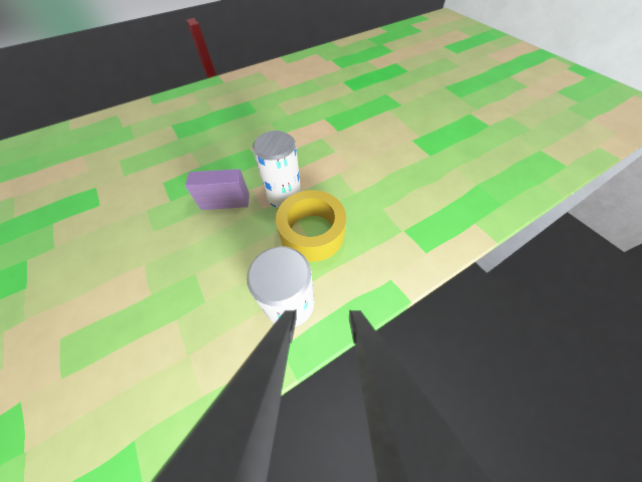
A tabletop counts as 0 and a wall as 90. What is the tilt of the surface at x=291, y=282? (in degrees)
0
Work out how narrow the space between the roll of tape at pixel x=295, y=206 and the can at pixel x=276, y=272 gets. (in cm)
3.6
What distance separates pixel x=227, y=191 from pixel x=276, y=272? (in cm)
22.2
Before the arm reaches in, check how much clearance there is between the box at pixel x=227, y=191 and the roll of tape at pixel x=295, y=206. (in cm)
7.8
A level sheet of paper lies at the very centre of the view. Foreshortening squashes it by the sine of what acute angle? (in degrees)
59
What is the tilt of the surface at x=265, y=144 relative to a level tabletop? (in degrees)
0
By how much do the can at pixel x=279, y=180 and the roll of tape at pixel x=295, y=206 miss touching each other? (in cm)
1.2
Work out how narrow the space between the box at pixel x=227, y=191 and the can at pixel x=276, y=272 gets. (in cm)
16.7
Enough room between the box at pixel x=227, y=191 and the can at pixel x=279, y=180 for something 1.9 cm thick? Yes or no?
yes
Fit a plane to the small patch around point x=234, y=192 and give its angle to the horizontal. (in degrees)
90
